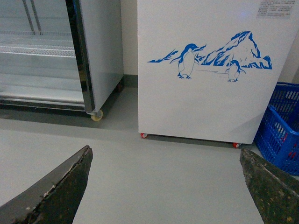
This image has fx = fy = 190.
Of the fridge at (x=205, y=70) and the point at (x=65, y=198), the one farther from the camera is the fridge at (x=205, y=70).
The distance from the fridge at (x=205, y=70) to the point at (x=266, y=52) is 0.199 metres.
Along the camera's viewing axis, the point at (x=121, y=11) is 1.183 metres out.
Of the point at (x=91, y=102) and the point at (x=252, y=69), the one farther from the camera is the point at (x=91, y=102).
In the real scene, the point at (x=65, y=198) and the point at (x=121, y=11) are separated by 1.314 metres, point to point.
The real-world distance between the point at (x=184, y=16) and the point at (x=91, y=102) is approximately 0.516 metres.
